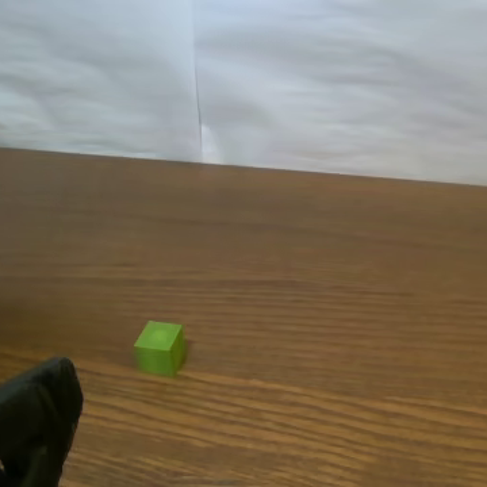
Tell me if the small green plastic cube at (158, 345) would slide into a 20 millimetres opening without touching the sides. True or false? false
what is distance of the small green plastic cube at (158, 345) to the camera about 30.5 centimetres
